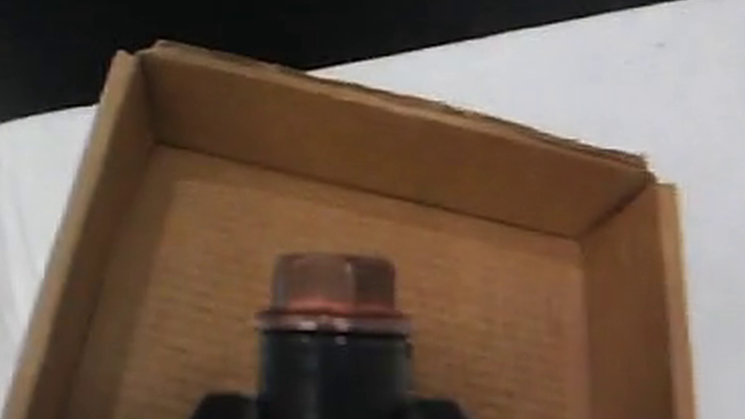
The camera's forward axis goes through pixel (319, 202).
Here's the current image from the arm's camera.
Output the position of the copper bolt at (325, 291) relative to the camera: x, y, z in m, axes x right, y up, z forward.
(0.001, -0.010, 0.113)
